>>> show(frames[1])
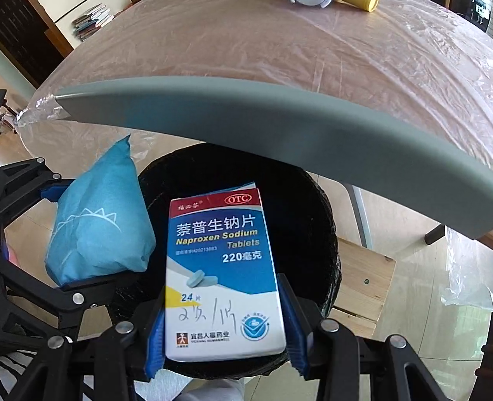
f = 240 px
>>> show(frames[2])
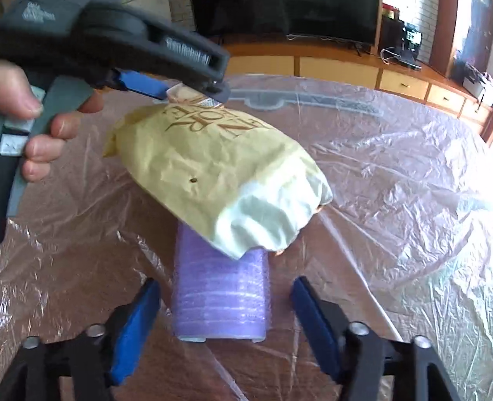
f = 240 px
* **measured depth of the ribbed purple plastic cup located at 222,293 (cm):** 8.6
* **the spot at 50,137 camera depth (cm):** 9.2
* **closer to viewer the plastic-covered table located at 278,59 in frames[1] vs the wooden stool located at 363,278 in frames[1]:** plastic-covered table
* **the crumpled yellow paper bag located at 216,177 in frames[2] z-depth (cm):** 9.6
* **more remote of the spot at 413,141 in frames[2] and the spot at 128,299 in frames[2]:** spot at 413,141 in frames[2]
